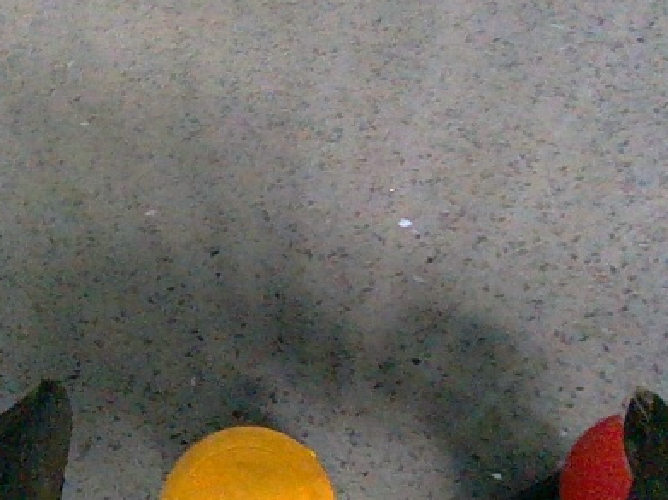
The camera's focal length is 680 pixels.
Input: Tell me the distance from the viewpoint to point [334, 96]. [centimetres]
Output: 29.5 centimetres
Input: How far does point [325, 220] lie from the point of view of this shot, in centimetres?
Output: 26.1 centimetres
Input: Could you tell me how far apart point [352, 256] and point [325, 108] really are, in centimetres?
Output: 7.4 centimetres
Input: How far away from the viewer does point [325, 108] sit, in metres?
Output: 0.292 metres
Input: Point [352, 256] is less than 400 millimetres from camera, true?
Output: yes
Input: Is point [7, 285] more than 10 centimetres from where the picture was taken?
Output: yes
